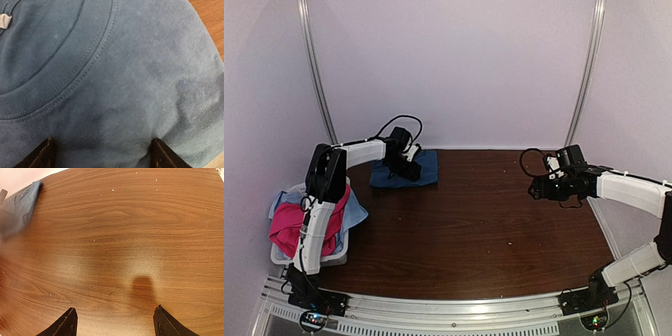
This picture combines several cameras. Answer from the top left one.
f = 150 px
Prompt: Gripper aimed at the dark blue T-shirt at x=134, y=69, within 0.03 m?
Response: nope

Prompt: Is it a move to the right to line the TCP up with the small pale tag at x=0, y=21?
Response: nope

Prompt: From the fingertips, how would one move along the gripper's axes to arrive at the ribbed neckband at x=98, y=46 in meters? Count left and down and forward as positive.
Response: [0.004, -0.060, 0.031]

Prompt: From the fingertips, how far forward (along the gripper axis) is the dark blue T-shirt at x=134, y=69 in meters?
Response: 0.024

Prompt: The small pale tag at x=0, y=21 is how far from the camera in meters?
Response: 0.097

